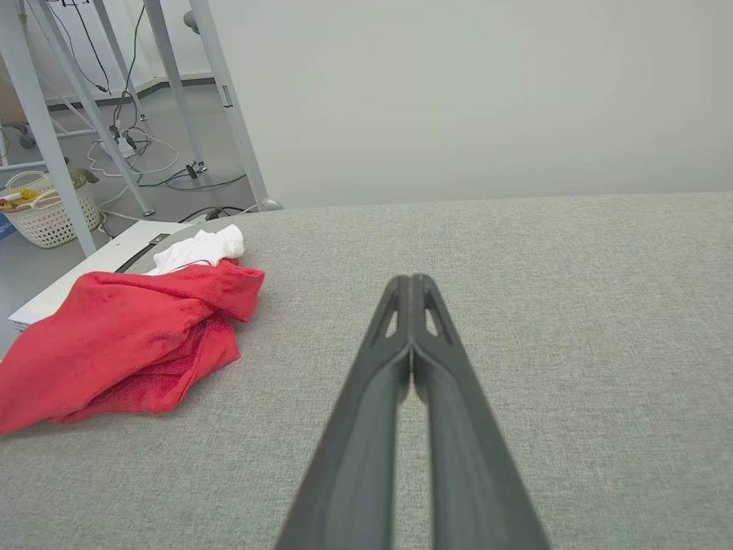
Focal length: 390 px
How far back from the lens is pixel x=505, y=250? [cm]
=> Maybe 35.0 centimetres.
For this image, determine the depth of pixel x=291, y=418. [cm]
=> That's 25.2 centimetres.
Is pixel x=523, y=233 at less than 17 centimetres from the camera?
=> no
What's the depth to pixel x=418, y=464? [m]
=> Looks like 0.219 metres.
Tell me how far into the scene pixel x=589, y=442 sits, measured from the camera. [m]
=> Roughly 0.211 metres from the viewpoint.
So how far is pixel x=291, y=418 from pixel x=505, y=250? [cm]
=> Around 23.4 centimetres.
